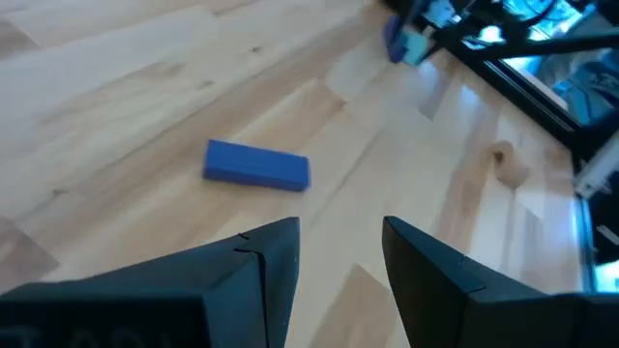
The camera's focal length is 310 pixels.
Would moving the gripper 17 cm in its pointing direction leave it still before the held blocks? True or false?
=> true
Is the blue block found on the right side of the jaws from the camera's view? True or false?
=> false
The held blocks, left or right of the fingertips, and how much?
=> 10.9 cm to the right
Estimate the vertical offset, in the end effector's frame, from the end-effector axis to the held blocks.
=> 8.0 cm up
I need the approach-axis distance from the fingertips to the blue block.
=> roughly 11.4 cm
